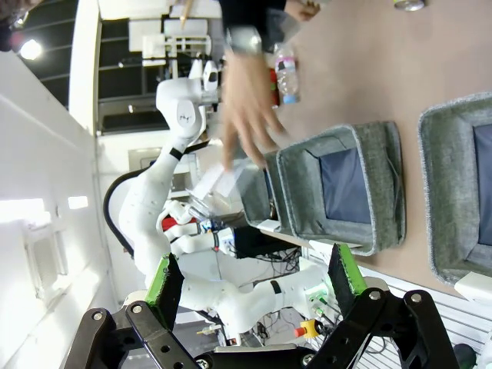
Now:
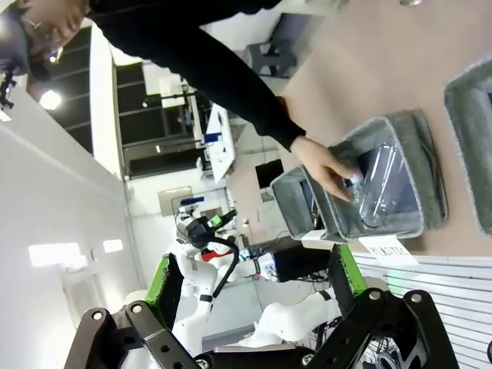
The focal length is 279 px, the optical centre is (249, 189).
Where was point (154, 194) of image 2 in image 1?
[124, 152]
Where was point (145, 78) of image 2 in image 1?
[130, 34]
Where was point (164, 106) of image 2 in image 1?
[144, 65]
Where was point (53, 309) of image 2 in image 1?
[14, 266]
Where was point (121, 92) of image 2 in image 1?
[103, 47]
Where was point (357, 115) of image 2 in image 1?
[329, 113]
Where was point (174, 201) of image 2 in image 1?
[143, 162]
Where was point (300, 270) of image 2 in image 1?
[259, 249]
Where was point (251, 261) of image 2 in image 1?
[211, 234]
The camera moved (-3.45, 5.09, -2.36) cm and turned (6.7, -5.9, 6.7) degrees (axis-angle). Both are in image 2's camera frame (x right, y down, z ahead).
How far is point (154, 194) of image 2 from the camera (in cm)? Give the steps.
Same point in image 1: (124, 152)
Lens distortion: too large to triangulate
Estimated depth ~ 489.5 cm
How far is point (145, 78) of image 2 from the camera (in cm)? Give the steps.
Same point in image 1: (130, 34)
Lens distortion: too large to triangulate
Estimated depth ~ 458.1 cm
